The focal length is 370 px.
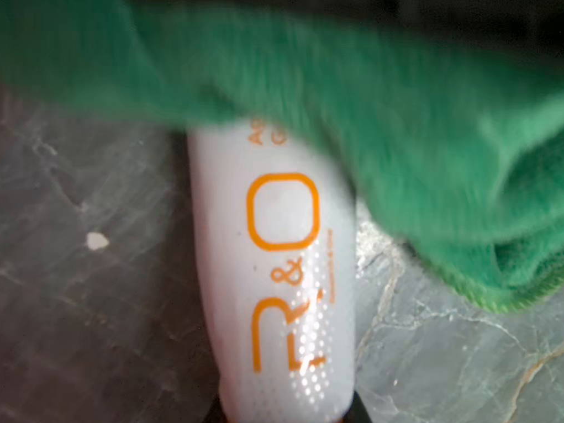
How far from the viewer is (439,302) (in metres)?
0.112

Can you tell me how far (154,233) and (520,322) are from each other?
0.115 meters

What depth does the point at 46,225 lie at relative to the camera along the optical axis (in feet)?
0.280

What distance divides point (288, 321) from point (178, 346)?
36 mm

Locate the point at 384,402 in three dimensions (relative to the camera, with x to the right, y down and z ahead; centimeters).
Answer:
(3.0, 5.3, 11.2)

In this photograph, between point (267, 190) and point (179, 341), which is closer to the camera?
point (267, 190)

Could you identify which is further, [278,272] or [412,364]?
[412,364]

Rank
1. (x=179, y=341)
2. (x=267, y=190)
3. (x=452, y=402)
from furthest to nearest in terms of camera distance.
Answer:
(x=452, y=402), (x=179, y=341), (x=267, y=190)

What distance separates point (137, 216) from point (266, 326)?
4.0 cm

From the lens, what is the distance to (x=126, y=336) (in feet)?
0.305

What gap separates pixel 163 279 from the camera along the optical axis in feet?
0.305

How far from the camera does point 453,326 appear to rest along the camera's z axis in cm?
11.4

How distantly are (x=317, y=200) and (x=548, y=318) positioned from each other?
99 millimetres

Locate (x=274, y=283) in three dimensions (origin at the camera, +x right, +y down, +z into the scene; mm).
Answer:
(-1, 14, 76)

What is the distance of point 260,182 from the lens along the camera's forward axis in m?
0.075

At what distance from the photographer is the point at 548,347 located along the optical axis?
124mm

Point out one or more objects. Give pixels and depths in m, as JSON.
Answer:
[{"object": "toothpaste tube", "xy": [274, 273], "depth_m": 0.076}]

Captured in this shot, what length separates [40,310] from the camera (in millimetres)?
88
